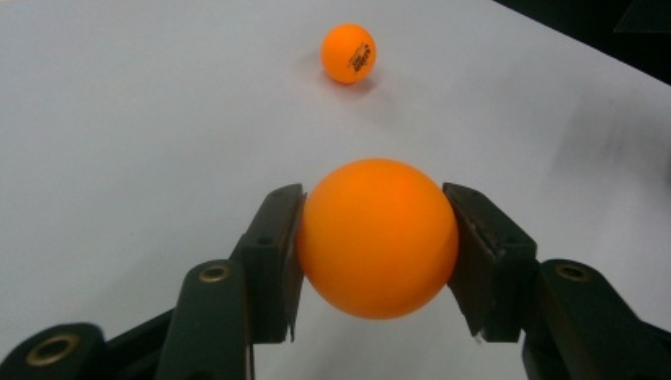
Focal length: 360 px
> How far is the spot at (466, 118) from the held ball near (379, 238) (mm)?
Roughly 233mm.
> does the held ball near (379, 238) sit further than 40mm away from the lens
Yes or no?
yes
> Compare the depth of the spot at (106, 160) and the spot at (466, 72); which is closer to the camera?
The closer one is the spot at (106, 160).
> Can you tell if the spot at (175, 194) is more than 400mm away from the camera? Yes or no?
no
> The spot at (466, 118) is how far from the camera (mm)?
Roughly 268mm from the viewpoint.
